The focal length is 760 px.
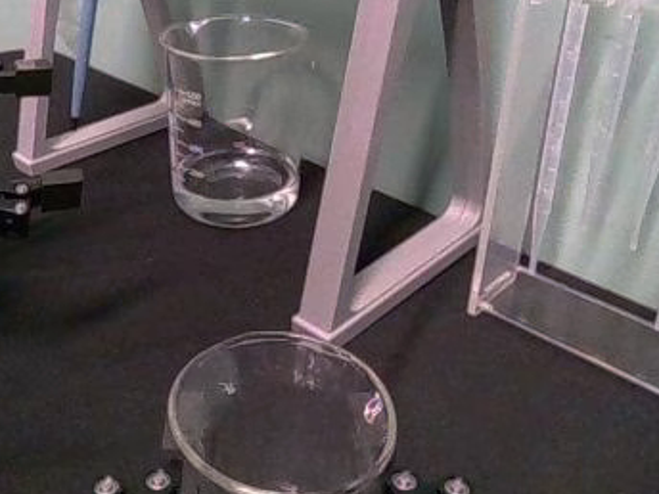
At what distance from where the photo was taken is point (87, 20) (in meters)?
0.446

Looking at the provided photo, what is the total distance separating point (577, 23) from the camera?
0.340m

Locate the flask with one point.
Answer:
[280, 418]

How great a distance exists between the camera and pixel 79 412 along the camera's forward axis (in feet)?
1.128

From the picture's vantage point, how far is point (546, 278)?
0.443 metres

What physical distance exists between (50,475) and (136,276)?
14.5 centimetres

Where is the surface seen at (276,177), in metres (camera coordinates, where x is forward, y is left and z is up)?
(0.489, 0.035, 0.046)

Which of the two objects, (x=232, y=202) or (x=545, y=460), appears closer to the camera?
(x=545, y=460)

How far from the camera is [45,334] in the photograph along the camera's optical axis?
388 millimetres

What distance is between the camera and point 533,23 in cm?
34.3

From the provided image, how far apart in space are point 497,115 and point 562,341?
131 millimetres

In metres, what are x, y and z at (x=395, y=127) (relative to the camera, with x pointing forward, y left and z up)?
(0.510, -0.043, 0.081)

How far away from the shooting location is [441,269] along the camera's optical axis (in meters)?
0.451

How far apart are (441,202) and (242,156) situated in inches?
5.40

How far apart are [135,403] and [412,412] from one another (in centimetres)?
12.9

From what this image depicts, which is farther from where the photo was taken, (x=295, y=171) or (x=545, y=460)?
(x=295, y=171)

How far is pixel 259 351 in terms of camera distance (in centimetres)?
16.4
